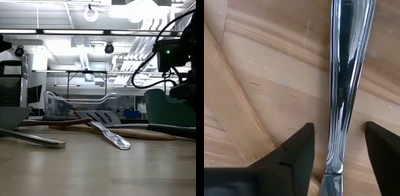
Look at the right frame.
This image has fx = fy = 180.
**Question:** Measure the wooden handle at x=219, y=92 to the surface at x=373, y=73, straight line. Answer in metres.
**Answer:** It comes to 0.089 metres.

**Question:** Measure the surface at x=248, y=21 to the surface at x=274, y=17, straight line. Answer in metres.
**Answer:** It comes to 0.013 metres.

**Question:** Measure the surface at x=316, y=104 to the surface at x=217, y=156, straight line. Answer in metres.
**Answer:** It comes to 0.076 metres.

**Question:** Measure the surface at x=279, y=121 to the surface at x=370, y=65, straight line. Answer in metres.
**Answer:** It comes to 0.067 metres.

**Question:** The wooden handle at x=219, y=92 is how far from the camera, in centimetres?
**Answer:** The wooden handle at x=219, y=92 sits about 10.3 centimetres away.

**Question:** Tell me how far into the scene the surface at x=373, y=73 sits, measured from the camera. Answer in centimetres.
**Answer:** Depth: 10.3 centimetres.

